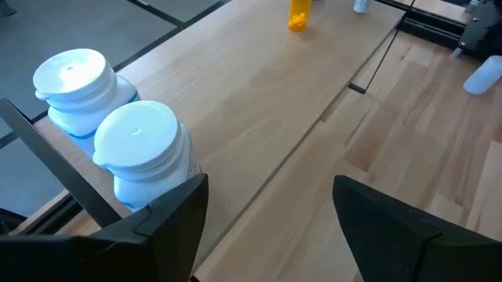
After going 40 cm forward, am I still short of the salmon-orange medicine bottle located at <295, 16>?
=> No
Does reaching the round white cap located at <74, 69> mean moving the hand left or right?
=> left
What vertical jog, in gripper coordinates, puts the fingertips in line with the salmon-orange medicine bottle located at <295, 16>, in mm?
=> up by 94
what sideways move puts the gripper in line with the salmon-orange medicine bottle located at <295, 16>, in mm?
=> right by 39
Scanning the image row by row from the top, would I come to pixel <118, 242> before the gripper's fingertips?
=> No
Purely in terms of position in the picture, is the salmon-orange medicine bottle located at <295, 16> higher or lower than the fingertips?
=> Higher
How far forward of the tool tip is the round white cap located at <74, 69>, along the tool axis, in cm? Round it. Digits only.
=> 5
